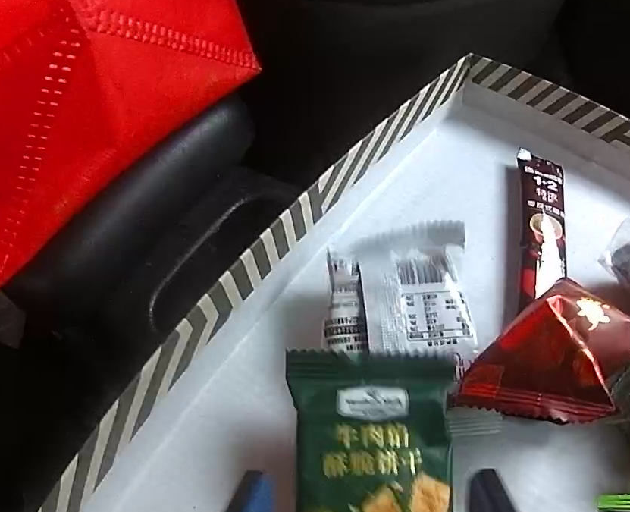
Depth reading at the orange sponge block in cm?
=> no orange sponge block in this image
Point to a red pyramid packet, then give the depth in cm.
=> (550, 361), 12.2 centimetres
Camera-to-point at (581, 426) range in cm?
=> 13.9 centimetres
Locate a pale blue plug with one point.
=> pale blue plug not found
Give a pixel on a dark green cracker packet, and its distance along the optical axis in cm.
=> (374, 497), 11.6 centimetres
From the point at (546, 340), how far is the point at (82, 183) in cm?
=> 15.5 centimetres
